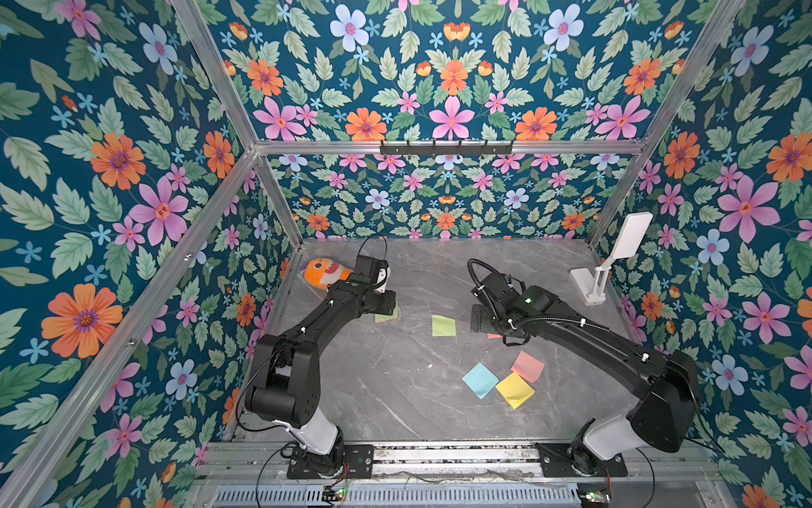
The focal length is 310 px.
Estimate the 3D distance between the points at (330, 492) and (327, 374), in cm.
28.7
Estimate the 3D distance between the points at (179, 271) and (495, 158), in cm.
89.4
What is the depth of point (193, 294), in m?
0.743
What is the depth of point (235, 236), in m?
0.897
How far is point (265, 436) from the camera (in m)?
0.790
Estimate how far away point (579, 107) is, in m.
0.873
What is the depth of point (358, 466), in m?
0.743
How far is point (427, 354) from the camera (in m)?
0.931
